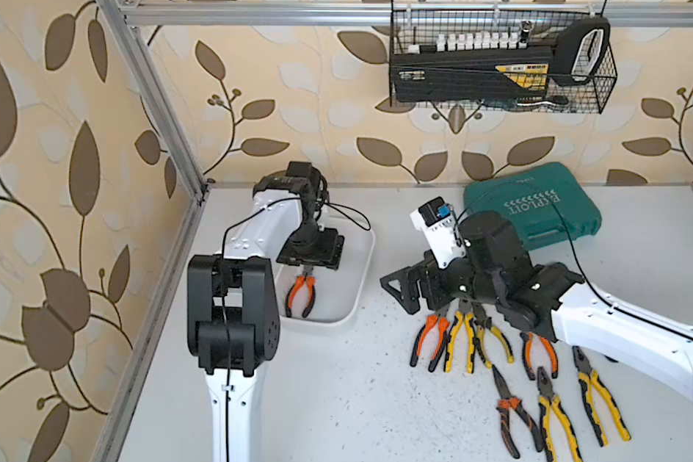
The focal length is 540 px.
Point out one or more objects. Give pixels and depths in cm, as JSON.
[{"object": "orange handled long-nose pliers", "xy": [506, 403], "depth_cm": 90.3}]
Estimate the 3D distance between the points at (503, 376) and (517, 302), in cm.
34.6
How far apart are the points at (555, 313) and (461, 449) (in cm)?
37.5
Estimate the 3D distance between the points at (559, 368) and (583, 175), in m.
0.487
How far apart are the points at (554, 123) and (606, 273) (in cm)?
33.0
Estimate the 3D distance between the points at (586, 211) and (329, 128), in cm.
56.6
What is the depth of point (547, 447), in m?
0.853
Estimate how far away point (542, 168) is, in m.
1.213
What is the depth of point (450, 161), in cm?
121.4
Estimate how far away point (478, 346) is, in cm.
96.4
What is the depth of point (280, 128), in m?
1.136
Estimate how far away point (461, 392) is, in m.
0.923
